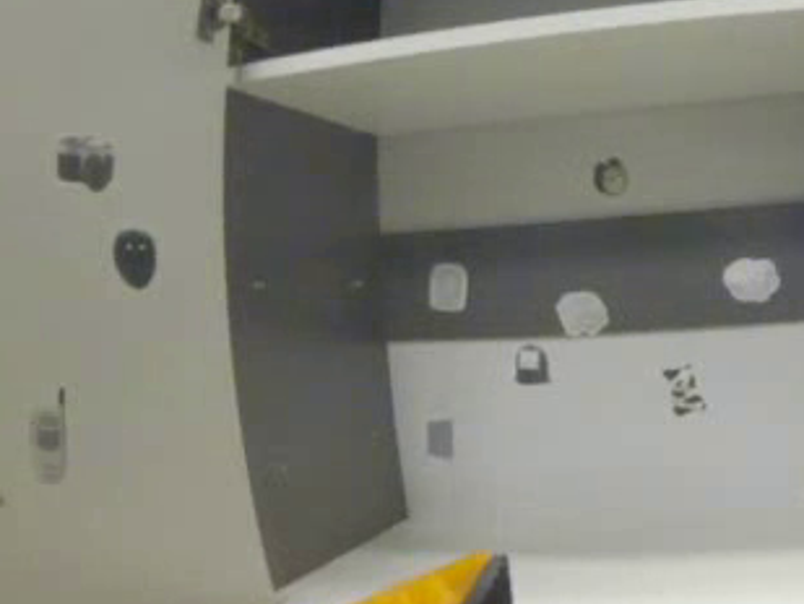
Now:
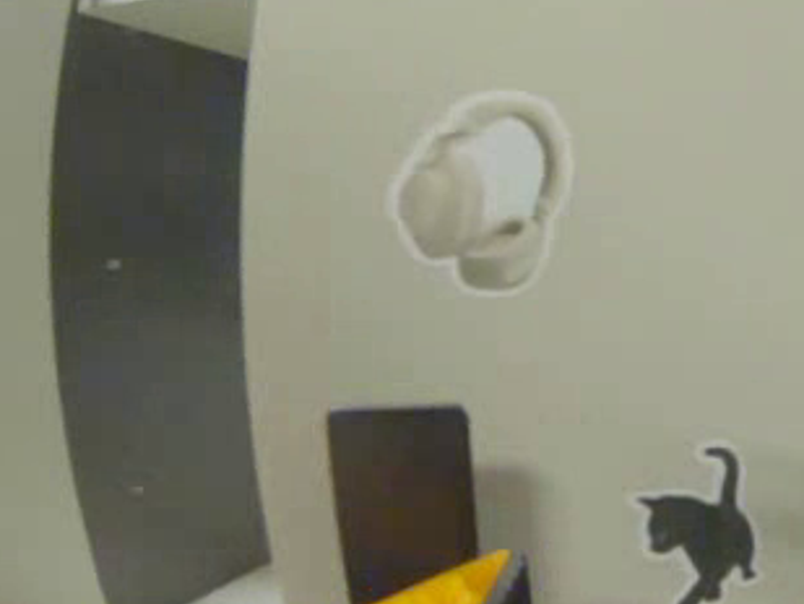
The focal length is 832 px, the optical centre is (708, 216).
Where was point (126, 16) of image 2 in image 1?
[262, 91]
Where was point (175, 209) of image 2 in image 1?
[303, 240]
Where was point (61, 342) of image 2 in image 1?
[235, 341]
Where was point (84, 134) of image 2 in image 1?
[241, 181]
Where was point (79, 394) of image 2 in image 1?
[248, 383]
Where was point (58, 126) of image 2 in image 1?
[225, 175]
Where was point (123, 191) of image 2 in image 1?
[269, 225]
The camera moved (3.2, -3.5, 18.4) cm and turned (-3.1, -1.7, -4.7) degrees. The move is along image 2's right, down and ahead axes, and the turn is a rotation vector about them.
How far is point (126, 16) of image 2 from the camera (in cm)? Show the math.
Same point in image 1: (262, 91)
Lens distortion: too large to triangulate
Estimated depth ≈ 39.8 cm
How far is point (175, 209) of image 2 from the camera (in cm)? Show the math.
Same point in image 1: (303, 240)
Lens distortion: too large to triangulate
Estimated depth ≈ 47.8 cm
